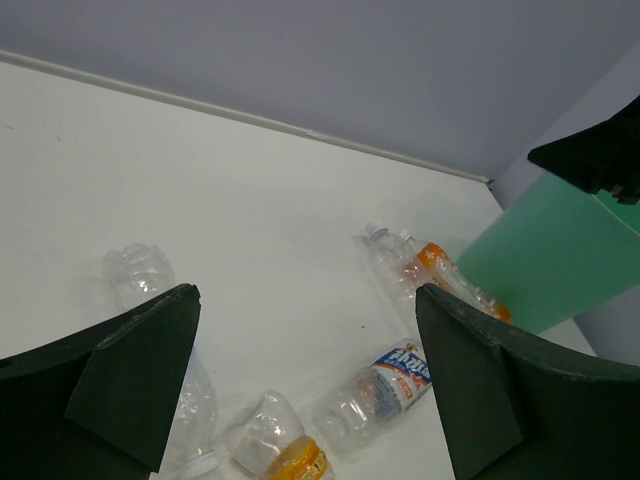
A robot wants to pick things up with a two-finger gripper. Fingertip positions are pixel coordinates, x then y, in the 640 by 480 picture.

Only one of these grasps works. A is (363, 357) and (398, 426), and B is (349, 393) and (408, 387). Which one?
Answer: A

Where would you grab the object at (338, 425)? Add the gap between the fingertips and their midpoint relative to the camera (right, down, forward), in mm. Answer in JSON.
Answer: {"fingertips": [[358, 358], [404, 424]], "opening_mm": 85, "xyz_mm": [66, 165, 442]}

